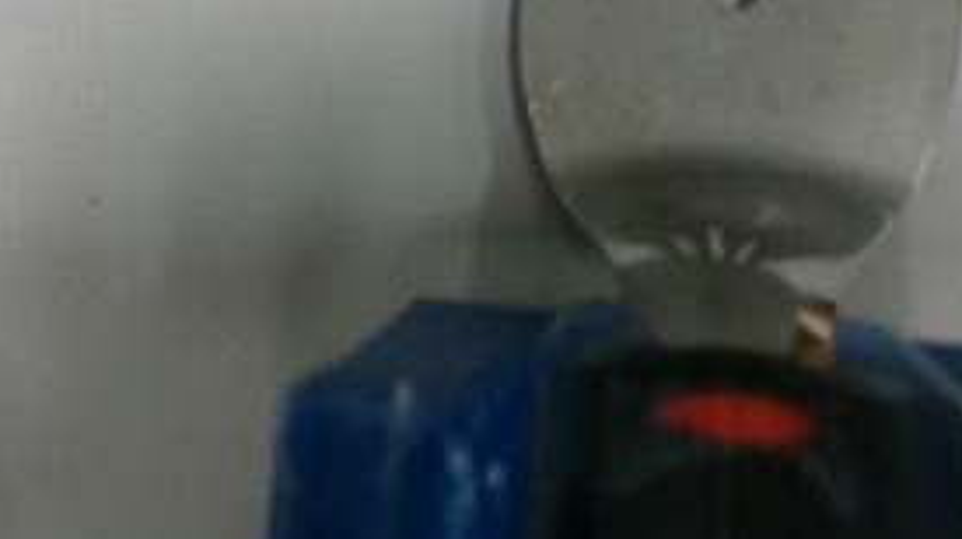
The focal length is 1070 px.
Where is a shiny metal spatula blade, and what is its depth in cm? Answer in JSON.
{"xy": [736, 113], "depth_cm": 9.5}
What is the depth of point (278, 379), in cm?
10.4
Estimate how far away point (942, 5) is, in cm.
10.0
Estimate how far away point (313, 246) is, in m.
0.107
